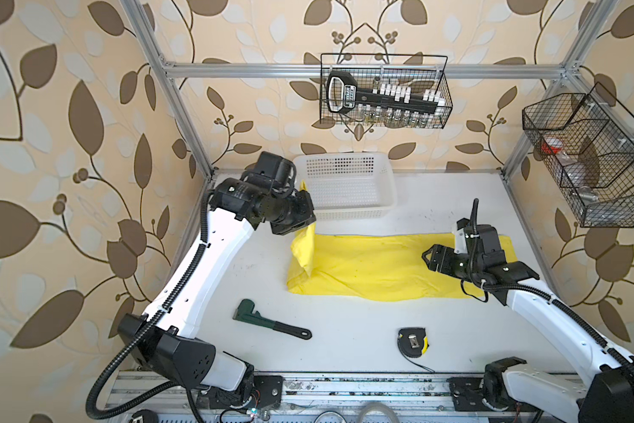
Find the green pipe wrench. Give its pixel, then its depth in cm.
(246, 311), 86.7 cm
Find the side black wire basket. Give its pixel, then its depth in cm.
(591, 147), 81.7 cm
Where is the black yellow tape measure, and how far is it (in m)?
(413, 342), 0.804 m
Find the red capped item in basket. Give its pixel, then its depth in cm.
(551, 145), 82.4 cm
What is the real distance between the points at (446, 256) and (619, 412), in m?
0.397
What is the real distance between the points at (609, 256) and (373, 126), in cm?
77.5
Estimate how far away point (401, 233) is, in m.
1.058
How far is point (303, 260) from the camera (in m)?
0.725
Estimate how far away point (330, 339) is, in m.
0.835
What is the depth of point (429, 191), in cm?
120.1
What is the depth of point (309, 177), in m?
1.177
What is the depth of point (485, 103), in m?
1.036
